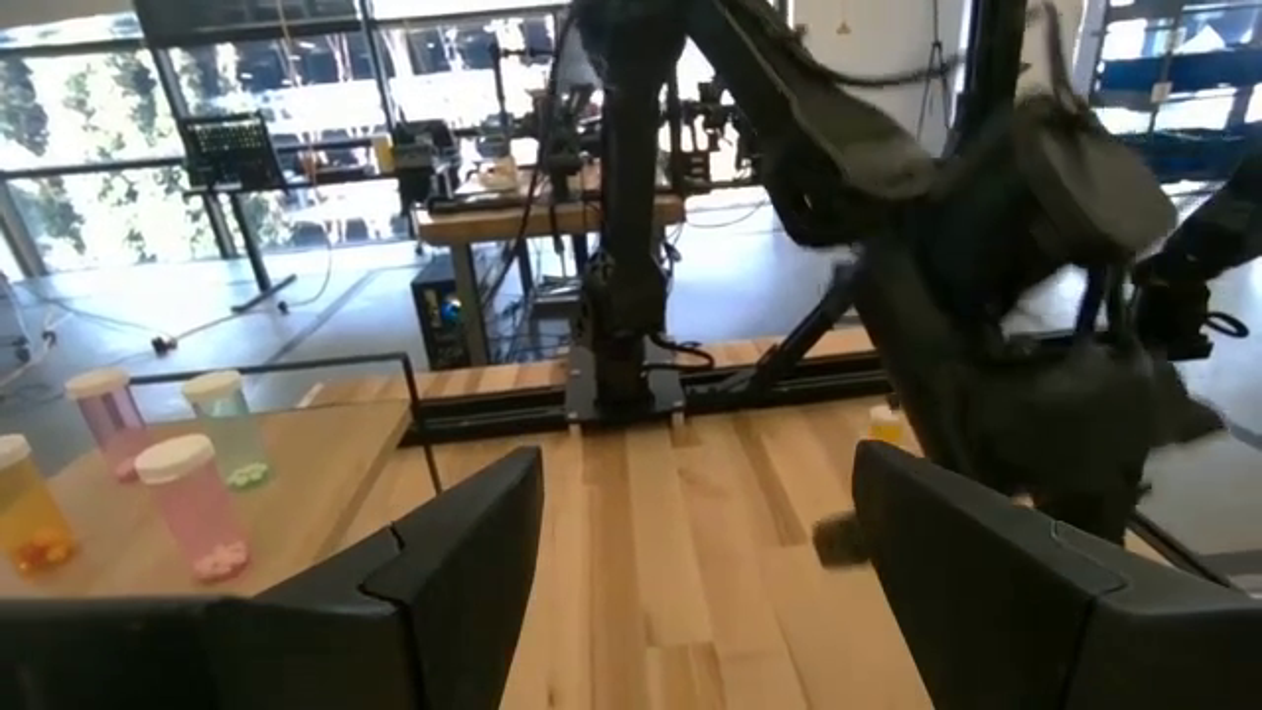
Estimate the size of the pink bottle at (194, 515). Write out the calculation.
True span ≈ 6.7 cm
Edges: (168, 440), (217, 581)
Span in the image = √((217 - 168)² + (581 - 440)²) = 149 px
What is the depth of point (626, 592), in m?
0.45
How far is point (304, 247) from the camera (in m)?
4.39
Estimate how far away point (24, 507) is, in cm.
28.5
